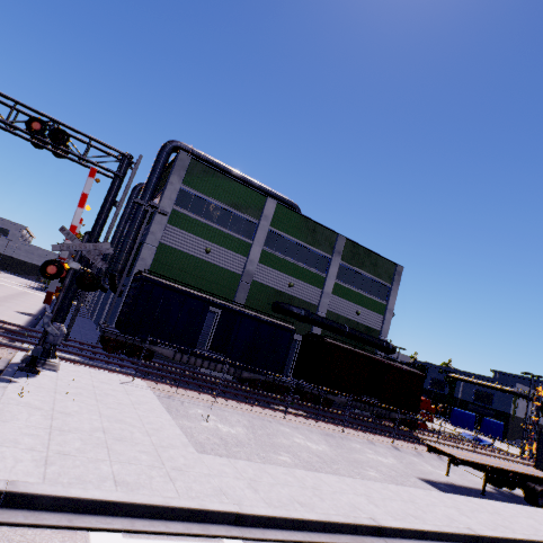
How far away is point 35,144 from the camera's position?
13.7 metres

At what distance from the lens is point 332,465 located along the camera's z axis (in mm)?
15031

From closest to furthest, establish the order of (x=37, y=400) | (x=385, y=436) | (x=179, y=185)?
1. (x=37, y=400)
2. (x=385, y=436)
3. (x=179, y=185)

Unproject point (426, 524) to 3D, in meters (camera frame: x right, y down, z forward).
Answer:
(4.21, 6.92, 10.39)

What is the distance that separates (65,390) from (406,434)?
82.4 ft

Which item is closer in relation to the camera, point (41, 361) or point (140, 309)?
point (41, 361)

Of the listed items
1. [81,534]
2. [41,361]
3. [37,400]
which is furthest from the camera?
[41,361]

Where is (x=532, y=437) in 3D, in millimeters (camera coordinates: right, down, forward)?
(32612, 20810, 48184)

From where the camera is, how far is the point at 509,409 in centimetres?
7088

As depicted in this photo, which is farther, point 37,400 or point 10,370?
point 10,370

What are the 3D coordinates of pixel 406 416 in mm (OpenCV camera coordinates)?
(10919, 11816, 30703)

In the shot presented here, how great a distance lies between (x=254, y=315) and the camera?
23566 mm

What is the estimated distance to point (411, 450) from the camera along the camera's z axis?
2362 centimetres

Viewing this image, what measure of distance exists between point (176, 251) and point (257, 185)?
941 cm

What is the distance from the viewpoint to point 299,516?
26.5ft

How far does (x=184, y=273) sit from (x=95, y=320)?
16134 millimetres

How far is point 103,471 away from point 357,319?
3023cm

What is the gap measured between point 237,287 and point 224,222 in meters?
5.32

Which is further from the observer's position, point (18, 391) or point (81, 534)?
point (18, 391)

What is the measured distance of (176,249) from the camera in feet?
86.5

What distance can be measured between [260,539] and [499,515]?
11821 millimetres

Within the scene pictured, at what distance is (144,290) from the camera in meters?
20.3

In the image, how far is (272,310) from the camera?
3034 cm
